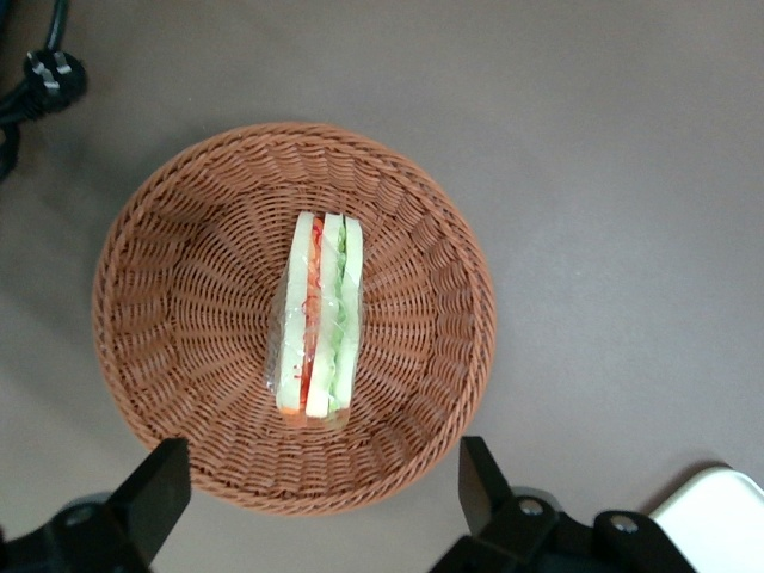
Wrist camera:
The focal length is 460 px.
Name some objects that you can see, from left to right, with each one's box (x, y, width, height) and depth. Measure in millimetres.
brown wicker basket: [93, 123, 402, 392], 368 mm
wrapped sandwich: [269, 212, 94, 217], 290 mm
white plastic object: [651, 468, 113, 105], 415 mm

